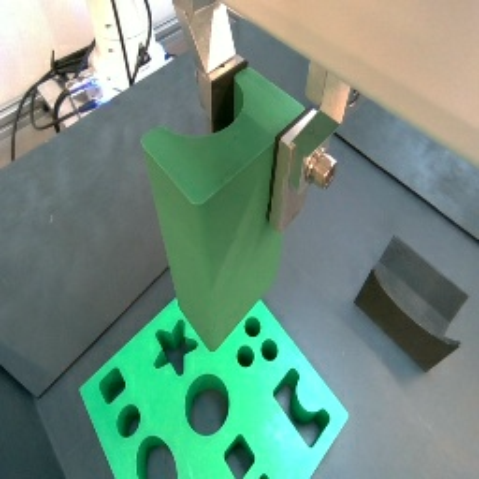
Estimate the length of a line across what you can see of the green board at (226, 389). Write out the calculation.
True span ≈ 29.9 cm
Endpoints: (81, 389), (330, 389)
Span in pixels = 330 - 81 = 249 px
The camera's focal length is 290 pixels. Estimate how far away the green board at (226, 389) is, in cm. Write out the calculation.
Depth = focal length × true span / span in pixels = 290 × 29.9 / 249 = 34.8 cm
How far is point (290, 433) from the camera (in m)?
0.331
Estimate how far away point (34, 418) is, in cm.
36.7
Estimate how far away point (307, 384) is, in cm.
35.5
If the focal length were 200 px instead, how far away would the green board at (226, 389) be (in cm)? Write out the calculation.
Depth = focal length × true span / span in pixels = 200 × 29.9 / 249 = 24.0 cm
